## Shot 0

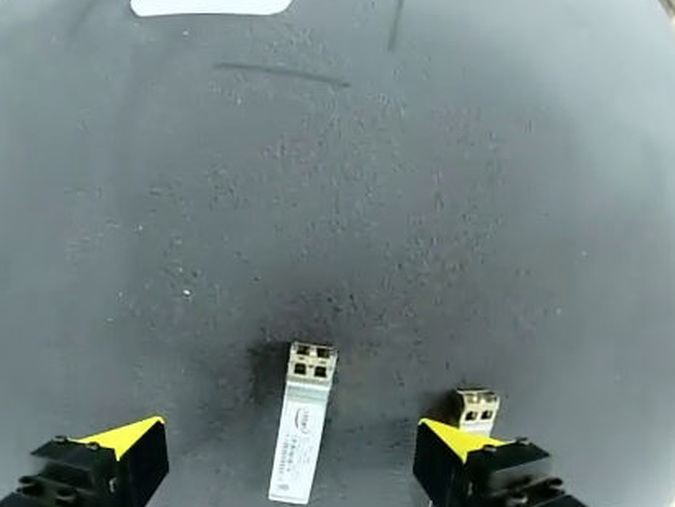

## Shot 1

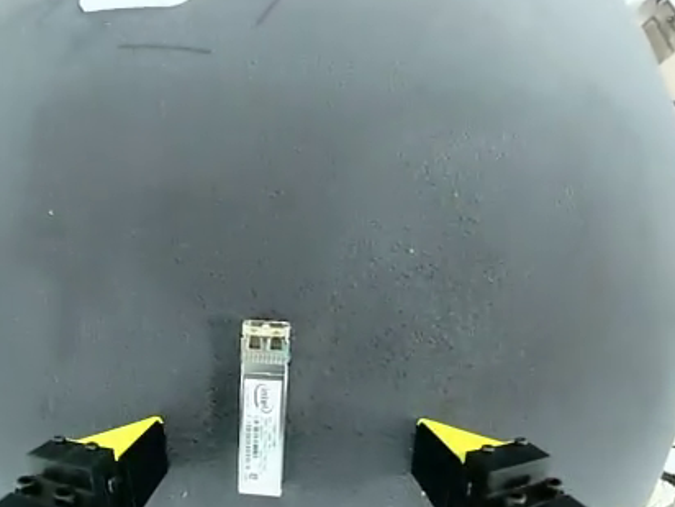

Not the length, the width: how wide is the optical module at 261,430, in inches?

0.5

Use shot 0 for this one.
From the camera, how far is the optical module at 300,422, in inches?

4.1

